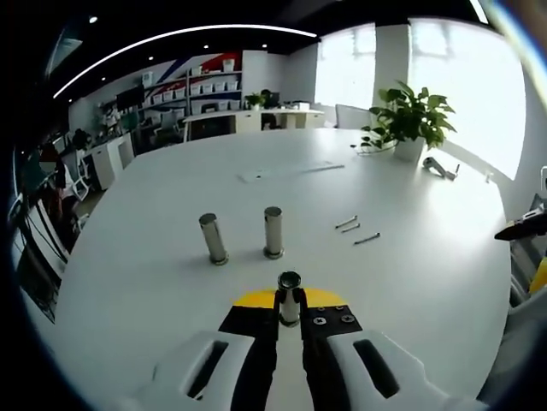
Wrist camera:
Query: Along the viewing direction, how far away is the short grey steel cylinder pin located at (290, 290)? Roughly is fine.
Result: 10 cm
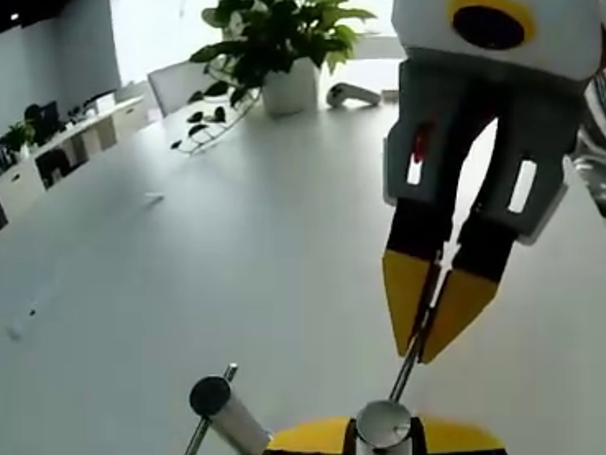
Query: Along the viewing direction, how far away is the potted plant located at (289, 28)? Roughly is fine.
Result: 65 cm
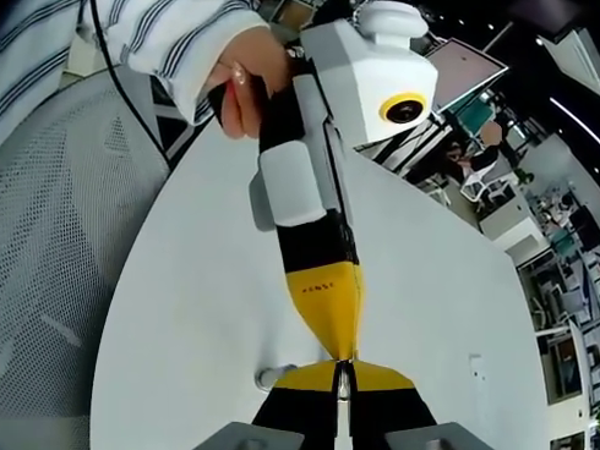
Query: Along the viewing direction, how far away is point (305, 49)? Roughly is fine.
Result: 11 cm
